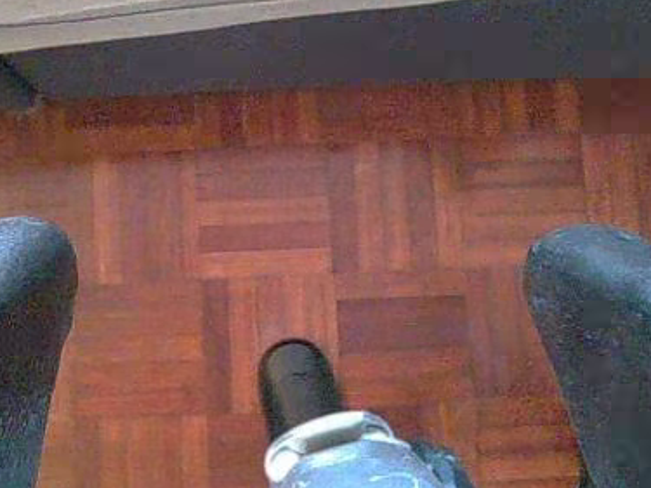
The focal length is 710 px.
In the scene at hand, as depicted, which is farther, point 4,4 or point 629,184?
point 629,184

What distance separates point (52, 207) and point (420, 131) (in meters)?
0.36

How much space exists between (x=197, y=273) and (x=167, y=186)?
89 millimetres

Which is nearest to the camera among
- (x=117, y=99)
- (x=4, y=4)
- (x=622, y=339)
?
(x=622, y=339)

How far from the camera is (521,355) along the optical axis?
0.69 m

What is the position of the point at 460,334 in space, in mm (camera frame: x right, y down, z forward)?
(129, 87, 690)

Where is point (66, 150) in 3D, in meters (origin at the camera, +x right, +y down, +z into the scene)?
(-0.250, -0.090, 0.653)

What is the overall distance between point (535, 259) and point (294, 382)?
1.718 feet

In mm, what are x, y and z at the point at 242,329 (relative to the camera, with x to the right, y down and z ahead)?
(-80, 81, 667)

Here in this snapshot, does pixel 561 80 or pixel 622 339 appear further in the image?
pixel 561 80

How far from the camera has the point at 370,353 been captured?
679mm

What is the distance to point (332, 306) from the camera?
0.68m

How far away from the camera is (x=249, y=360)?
2.185 ft

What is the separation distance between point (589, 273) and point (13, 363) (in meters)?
0.07

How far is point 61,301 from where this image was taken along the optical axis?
95 millimetres

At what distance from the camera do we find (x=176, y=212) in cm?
66.4

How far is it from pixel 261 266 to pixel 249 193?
0.234 ft

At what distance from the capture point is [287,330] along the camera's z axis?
671 mm

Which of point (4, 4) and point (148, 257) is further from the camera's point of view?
point (148, 257)

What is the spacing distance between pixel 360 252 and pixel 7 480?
0.61 m

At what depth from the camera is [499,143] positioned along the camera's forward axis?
69.8 centimetres

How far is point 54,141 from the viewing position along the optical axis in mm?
651

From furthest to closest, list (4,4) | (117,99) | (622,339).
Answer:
(117,99) > (4,4) > (622,339)
